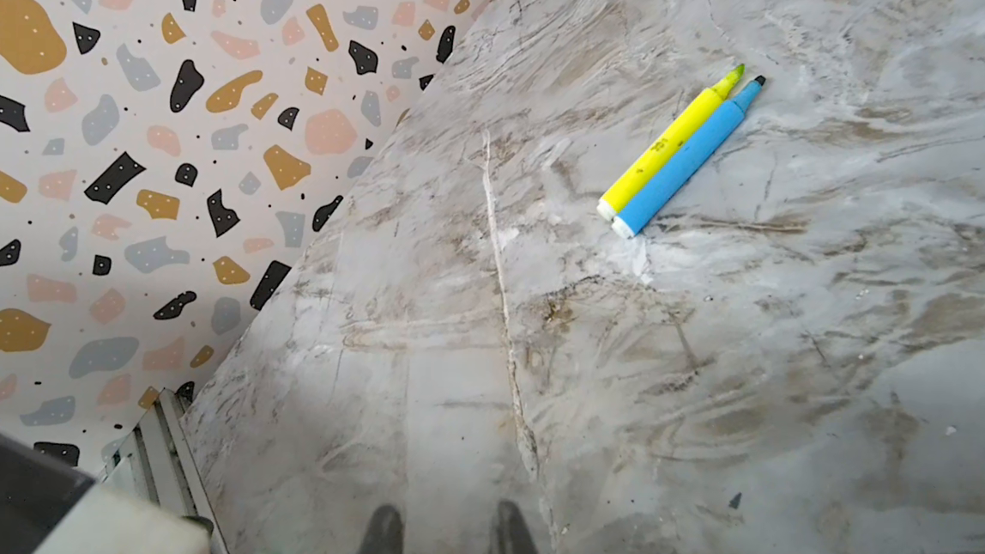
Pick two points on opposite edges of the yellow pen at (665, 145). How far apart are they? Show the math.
True size: about 12.5 cm
Opposite edges: (601, 214), (742, 65)
Apparent size = sqrt((742 - 601)^2 + (214 - 65)^2) = 205 px
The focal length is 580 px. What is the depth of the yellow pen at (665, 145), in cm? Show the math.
Distance from the camera = focal length * true size / apparent size = 580 * 12.5 / 205 = 35.4 cm
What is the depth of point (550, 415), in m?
0.309
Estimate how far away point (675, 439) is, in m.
0.262
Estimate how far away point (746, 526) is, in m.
0.226
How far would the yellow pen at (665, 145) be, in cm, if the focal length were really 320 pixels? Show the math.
Distance from the camera = focal length * true size / apparent size = 320 * 12.5 / 205 = 19.5 cm
